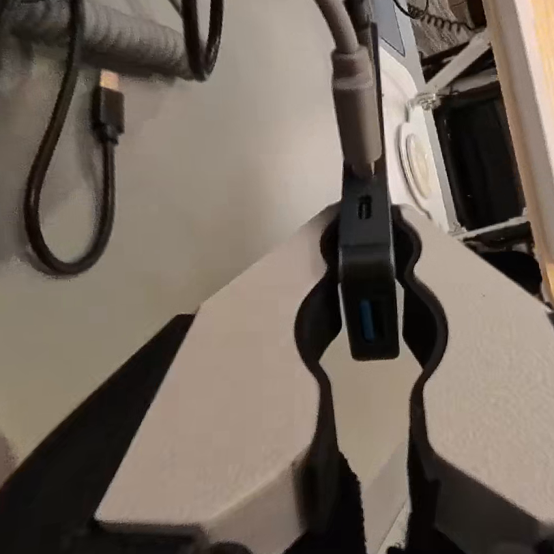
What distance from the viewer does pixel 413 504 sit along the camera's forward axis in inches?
13.31

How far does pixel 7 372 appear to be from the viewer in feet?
0.519

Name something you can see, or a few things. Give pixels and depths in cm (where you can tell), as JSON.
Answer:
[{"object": "grey plug", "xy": [354, 106], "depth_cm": 10.7}, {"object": "hub", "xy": [366, 290], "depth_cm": 10.2}, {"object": "coiled grey cable", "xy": [120, 28]}]

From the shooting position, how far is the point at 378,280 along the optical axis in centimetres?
10.0

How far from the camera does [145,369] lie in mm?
90

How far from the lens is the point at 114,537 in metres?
0.068

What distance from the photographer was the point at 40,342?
167mm

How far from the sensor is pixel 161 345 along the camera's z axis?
9.4 centimetres
